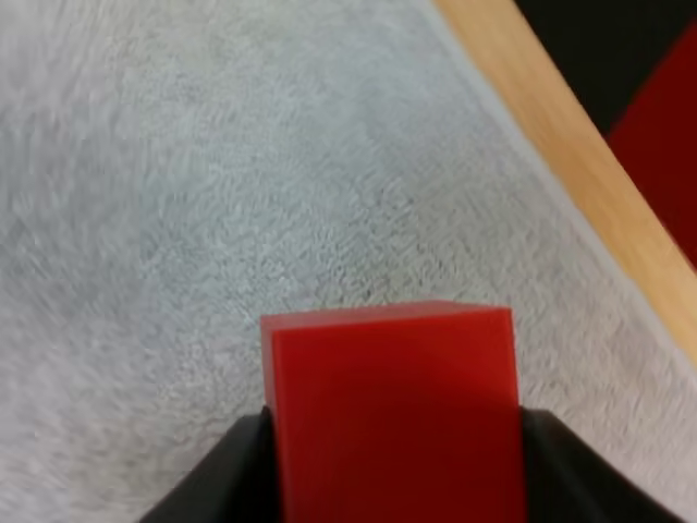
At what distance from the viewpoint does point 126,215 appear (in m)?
0.19

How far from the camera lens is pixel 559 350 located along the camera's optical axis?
23.8 centimetres

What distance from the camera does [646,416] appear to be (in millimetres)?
248

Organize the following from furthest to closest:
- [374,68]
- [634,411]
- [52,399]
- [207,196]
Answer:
[634,411], [374,68], [207,196], [52,399]

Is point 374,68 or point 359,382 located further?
point 374,68

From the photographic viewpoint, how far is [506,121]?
0.791ft

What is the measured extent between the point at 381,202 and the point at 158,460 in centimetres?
10.4

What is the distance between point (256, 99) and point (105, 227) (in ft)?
0.20

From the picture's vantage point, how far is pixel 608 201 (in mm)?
254

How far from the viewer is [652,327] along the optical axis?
10.02 inches

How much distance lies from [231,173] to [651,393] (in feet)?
0.57

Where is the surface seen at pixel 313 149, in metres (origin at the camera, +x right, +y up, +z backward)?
(-0.014, 0.039, -0.212)

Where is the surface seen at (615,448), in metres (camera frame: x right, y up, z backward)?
(0.094, -0.064, -0.241)

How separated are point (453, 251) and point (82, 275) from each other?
0.12 metres

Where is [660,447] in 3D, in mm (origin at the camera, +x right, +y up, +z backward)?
(113, -65, -248)

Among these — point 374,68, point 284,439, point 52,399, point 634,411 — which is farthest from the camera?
point 634,411

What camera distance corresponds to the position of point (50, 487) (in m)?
0.17

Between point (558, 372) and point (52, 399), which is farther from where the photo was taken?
point (558, 372)

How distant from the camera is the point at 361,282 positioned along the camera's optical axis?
0.698 ft

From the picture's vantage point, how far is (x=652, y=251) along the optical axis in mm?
259

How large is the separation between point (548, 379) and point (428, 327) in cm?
14.1

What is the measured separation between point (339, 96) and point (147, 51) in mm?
60

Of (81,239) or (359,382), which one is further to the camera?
(81,239)
